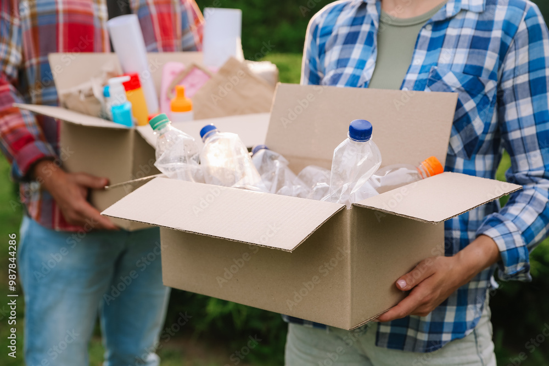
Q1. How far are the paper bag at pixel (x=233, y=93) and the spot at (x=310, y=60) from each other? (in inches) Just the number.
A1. 8.7

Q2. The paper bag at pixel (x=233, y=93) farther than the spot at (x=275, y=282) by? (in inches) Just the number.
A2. 18.0

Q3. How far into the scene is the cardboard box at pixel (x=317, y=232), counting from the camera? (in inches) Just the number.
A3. 35.5

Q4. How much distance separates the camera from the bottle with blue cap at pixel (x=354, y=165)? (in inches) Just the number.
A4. 37.1

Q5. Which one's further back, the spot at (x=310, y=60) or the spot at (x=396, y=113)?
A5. spot at (x=310, y=60)

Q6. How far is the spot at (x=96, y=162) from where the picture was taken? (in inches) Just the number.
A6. 53.1

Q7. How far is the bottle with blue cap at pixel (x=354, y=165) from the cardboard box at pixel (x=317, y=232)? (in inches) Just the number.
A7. 4.2

